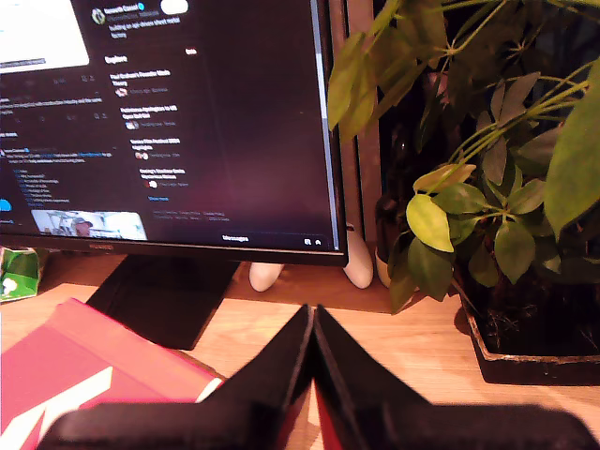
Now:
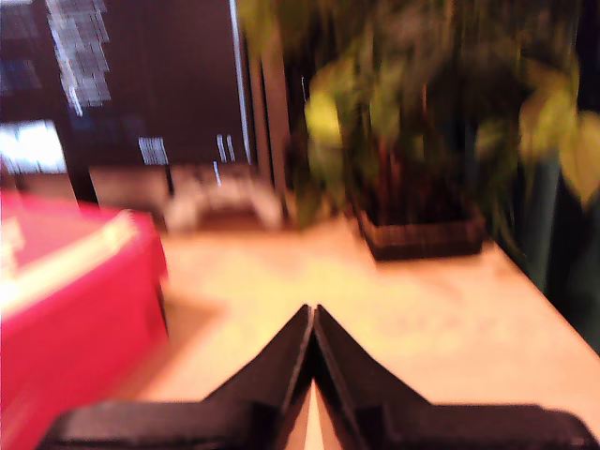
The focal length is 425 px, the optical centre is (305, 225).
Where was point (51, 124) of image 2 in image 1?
[134, 212]
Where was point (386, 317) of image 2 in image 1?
out of view
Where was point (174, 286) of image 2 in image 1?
hidden
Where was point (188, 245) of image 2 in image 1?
[273, 316]
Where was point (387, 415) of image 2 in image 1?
on the gripper
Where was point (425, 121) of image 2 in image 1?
[565, 240]
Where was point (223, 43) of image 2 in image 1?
[312, 144]
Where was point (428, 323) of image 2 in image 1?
out of view
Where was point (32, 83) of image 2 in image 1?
[113, 174]
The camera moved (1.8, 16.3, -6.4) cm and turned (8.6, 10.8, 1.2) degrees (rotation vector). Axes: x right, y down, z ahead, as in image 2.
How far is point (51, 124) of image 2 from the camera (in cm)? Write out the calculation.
Match in image 1: (134, 212)
Lens distortion: small
With the camera's turn undone = (134, 212) rotated by (-8.6, -10.8, -1.2) degrees = (30, 283)
Parallax in y = 283 − 124 = 159 px
Pixels from centre = 283 − 225 = 58 px
Depth = (focal length × move down − pixels from centre × move ahead) ÷ parallax = (425 × 16.3 − 58 × (-6.4)) ÷ 159 = (6927.5 − (-371.2)) ÷ 159 = 7298.7 ÷ 159 = 45.9 cm
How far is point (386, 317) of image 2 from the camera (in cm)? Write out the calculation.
Match in image 1: out of view, so can't triangulate
Depth ≈ 38.6 cm
